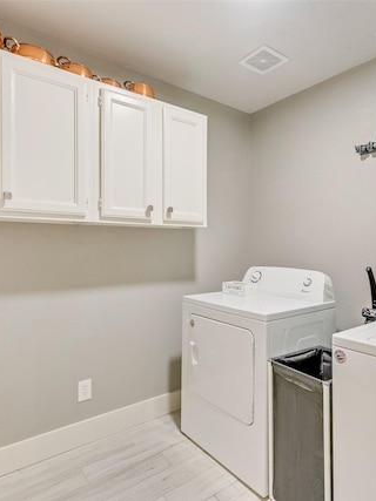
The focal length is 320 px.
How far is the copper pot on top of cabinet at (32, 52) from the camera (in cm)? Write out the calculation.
Edge pixels: (3, 42), (54, 59)
Physical span ≈ 26.9 cm
Apparent span = √((54 - 3)² + (59 - 42)²) = 54 px
Depth = focal length × physical span / apparent span = 320 × 26.9 / 54 = 159.4 cm
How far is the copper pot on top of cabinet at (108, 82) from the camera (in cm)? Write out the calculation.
Edge pixels: (94, 76), (122, 85)
Physical span ≈ 17.6 cm
Apparent span = √((122 - 94)² + (85 - 76)²) = 29 px
Depth = focal length × physical span / apparent span = 320 × 17.6 / 29 = 194.2 cm
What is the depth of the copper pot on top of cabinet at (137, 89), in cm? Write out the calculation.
Edge pixels: (123, 83), (153, 92)
Physical span ≈ 19.5 cm
Apparent span = √((153 - 123)² + (92 - 83)²) = 31 px
Depth = focal length × physical span / apparent span = 320 × 19.5 / 31 = 201.3 cm
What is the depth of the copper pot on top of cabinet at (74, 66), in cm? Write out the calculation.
Edge pixels: (55, 59), (93, 77)
Physical span ≈ 22.6 cm
Apparent span = √((93 - 55)² + (77 - 59)²) = 42 px
Depth = focal length × physical span / apparent span = 320 × 22.6 / 42 = 172.2 cm
